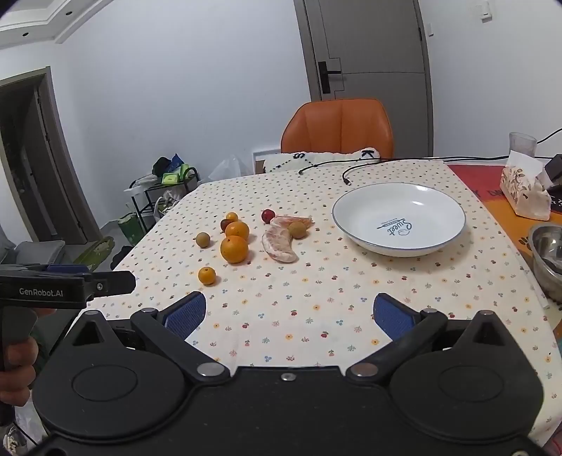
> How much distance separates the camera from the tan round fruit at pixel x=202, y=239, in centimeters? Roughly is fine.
44 cm
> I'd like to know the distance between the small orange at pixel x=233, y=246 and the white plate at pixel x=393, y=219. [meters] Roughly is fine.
0.26 m
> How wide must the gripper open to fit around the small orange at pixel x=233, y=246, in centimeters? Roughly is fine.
4 cm
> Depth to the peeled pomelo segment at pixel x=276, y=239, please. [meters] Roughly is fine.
0.40 m
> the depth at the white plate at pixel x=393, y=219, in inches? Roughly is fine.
16 in
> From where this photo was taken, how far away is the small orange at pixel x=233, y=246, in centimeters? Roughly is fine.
37 cm
